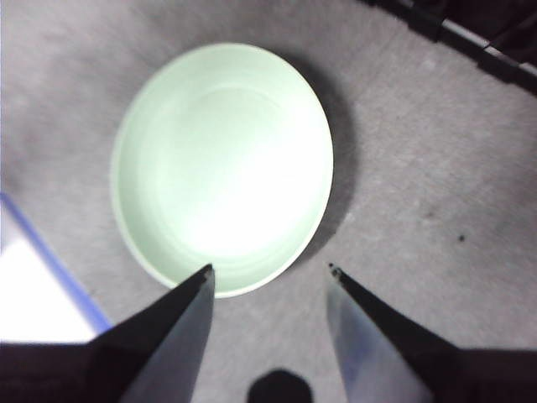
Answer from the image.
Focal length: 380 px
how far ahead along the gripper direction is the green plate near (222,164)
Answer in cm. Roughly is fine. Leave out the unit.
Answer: 20
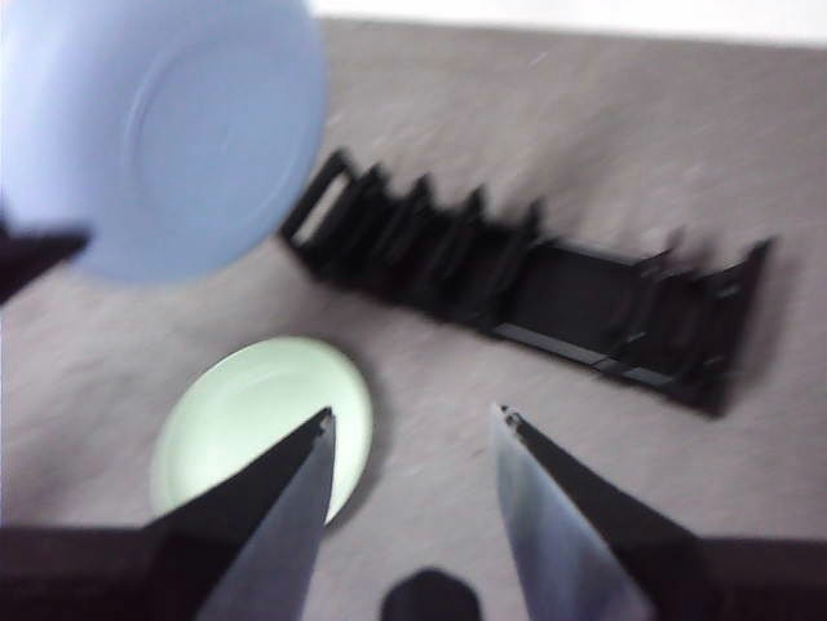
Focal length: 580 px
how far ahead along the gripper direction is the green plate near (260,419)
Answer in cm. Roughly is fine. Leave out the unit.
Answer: 35
